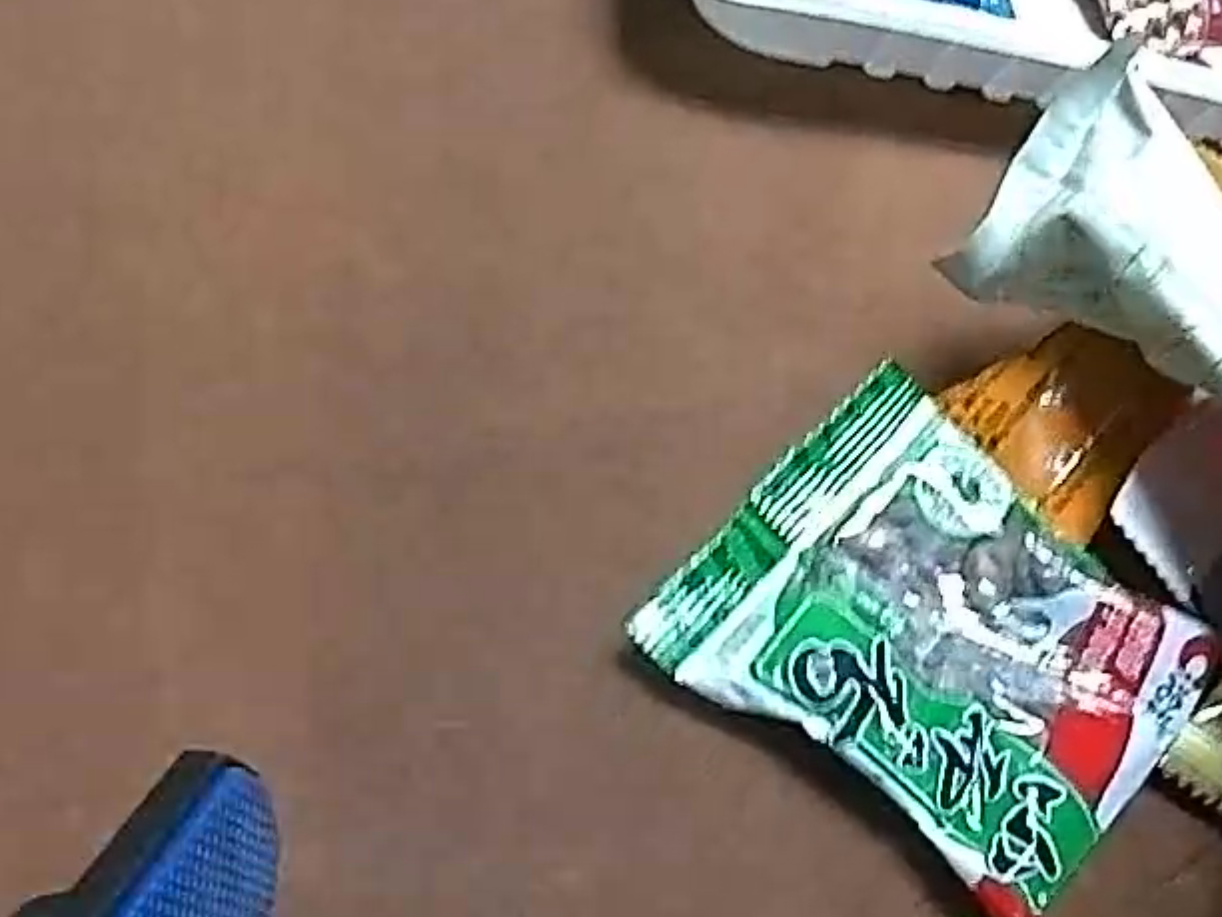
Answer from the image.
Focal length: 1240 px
The length of the green packet is what? -> 8.6 centimeters.
From this vantage point, how far off is the round brown worktop? -> 23.0 centimeters.
